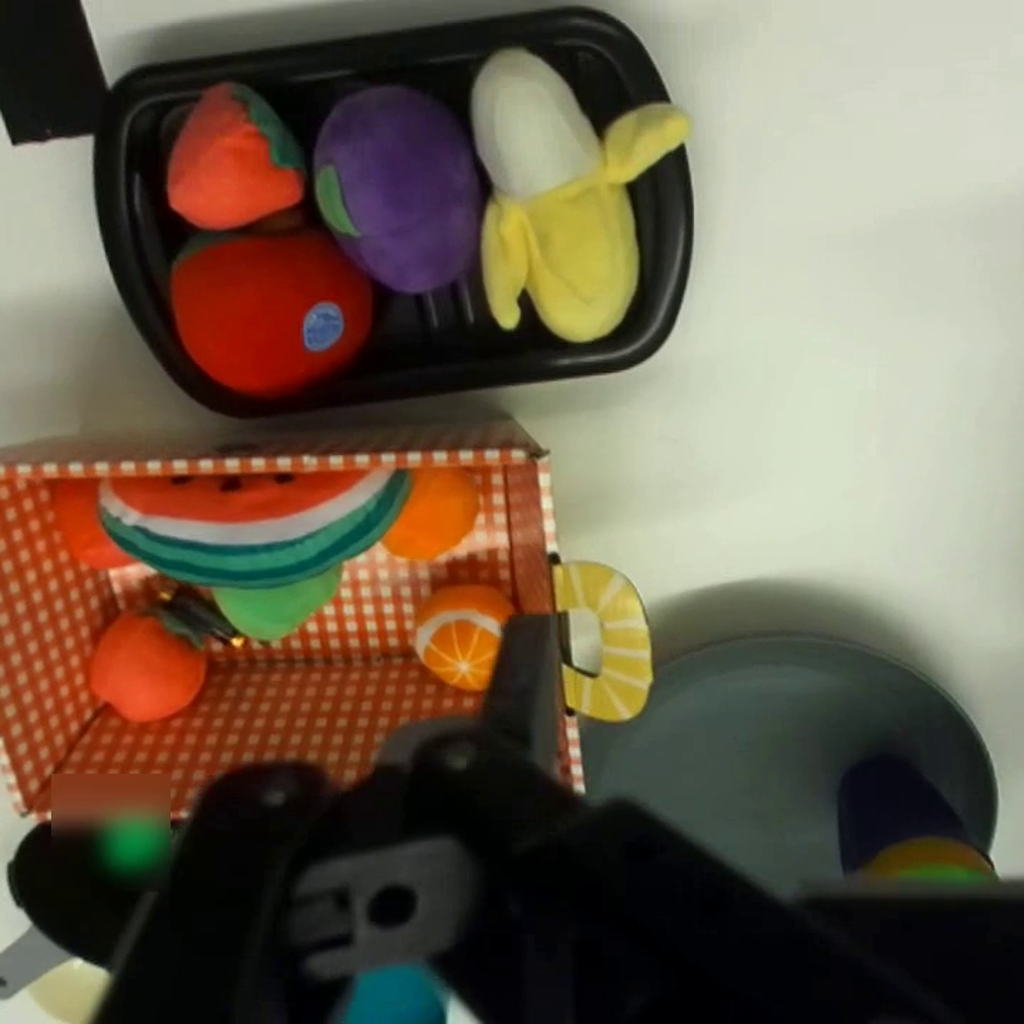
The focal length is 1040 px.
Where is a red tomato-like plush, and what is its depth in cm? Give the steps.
Location: (263, 316)
Endpoints: (173, 324), (374, 304)
Size in the image = √((374 − 173)² + (324 − 304)²) = 202 px
Real size ≈ 8.3 cm
Depth = focal length × real size ÷ size in the image = 1040 × 8.3 ÷ 202 = 42.7 cm
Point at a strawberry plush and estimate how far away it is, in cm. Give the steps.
Location: (228, 160)
Endpoints: (200, 93), (254, 224)
Size in the image = √((254 − 200)² + (224 − 93)²) = 142 px
Real size ≈ 5.4 cm
Depth = focal length × real size ÷ size in the image = 1040 × 5.4 ÷ 142 = 39.5 cm
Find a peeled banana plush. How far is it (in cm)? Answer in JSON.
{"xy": [569, 229], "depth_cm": 42.5}
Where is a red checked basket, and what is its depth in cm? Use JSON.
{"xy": [285, 718], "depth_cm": 53.7}
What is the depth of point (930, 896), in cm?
9.5
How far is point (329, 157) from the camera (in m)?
0.407
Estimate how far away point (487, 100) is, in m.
0.404
